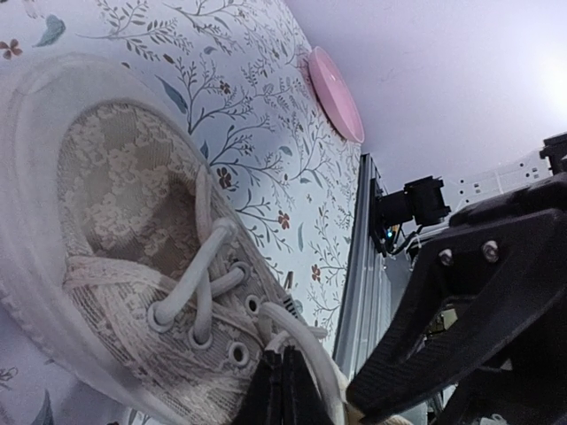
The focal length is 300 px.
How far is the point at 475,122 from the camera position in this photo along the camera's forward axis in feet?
2.033

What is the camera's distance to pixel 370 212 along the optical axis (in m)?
0.523

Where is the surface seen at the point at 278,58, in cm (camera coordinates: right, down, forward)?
(-0.3, -20.2, 37.5)

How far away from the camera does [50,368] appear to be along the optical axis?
0.247ft

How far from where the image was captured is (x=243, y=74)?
27.3cm

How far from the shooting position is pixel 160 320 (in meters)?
0.073

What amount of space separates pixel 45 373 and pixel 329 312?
245mm

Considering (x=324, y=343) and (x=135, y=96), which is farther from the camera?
(x=324, y=343)

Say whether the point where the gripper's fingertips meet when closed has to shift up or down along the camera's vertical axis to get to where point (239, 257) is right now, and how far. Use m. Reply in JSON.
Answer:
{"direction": "up", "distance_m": 0.033}

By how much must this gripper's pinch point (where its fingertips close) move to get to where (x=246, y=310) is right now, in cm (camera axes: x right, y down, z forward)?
(-1.3, -1.4, 1.3)

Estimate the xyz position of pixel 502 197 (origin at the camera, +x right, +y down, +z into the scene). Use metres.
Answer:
(0.093, -0.005, 0.104)

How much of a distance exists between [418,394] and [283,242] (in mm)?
187

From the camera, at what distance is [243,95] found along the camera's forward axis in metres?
0.259

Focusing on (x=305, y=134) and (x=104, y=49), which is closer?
(x=104, y=49)

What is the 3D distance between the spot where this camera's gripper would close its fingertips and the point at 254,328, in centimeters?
1.6

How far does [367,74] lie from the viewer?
62.8cm

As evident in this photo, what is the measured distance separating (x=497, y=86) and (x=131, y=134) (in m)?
0.775

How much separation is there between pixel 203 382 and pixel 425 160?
0.773 metres

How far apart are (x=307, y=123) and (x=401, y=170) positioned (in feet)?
1.504

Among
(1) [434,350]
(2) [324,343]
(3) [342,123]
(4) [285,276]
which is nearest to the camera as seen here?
(1) [434,350]

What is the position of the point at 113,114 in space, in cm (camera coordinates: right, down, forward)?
(-5.1, -2.8, 7.9)

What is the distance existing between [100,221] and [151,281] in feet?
0.084

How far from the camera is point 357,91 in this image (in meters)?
0.657

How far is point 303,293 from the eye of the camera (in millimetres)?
244

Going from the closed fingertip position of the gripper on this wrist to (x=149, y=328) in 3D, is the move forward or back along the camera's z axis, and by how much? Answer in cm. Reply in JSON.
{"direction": "back", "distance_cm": 2.3}

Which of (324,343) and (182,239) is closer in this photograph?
(182,239)

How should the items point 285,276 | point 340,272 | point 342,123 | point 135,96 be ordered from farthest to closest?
1. point 342,123
2. point 340,272
3. point 285,276
4. point 135,96
